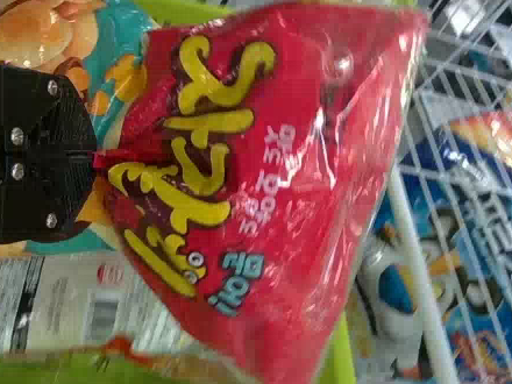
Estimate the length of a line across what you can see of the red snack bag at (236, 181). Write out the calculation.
True span ≈ 14.0 cm
Edges: (186, 330), (297, 2)
Span in pixels = sqrt((297 - 186)^2 + (330 - 2)^2) = 346 px
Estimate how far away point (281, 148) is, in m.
0.17
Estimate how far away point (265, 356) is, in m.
0.17
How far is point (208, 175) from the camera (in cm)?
17.0
